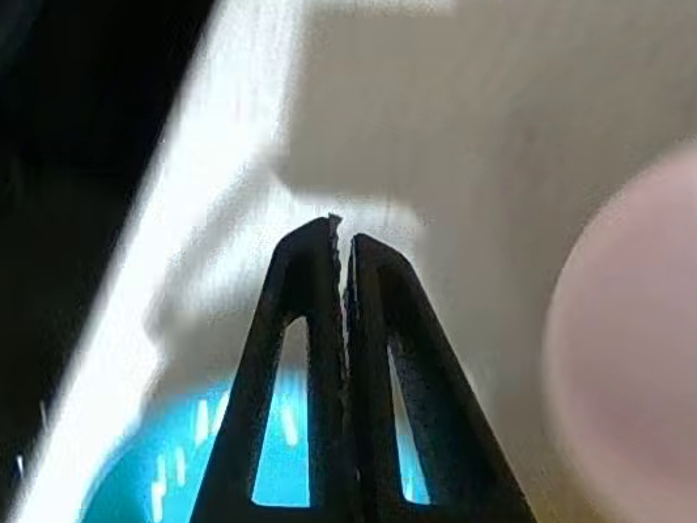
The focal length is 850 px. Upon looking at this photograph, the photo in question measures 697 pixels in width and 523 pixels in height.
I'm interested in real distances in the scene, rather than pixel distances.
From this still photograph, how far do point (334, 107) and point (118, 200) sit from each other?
79 mm

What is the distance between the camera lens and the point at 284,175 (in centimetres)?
28.7

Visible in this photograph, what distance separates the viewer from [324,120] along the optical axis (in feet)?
0.941

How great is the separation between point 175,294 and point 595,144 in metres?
0.147

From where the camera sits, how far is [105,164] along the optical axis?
284 mm

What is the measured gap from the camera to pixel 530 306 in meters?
0.287

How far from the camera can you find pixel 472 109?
11.30 inches

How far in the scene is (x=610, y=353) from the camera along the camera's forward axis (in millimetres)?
282

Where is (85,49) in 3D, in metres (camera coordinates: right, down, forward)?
(-0.090, -0.072, 0.283)

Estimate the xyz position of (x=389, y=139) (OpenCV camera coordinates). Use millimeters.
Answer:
(13, -40, 287)

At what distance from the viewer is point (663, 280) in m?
0.287

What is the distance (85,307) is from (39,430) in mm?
47

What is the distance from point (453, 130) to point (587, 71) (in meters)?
0.047

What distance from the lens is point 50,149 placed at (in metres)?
0.283

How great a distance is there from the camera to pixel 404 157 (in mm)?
287

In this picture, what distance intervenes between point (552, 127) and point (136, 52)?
0.140 m

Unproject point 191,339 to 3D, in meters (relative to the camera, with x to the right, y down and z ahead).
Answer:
(-0.054, 0.027, 0.288)

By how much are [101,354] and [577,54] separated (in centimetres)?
18.7
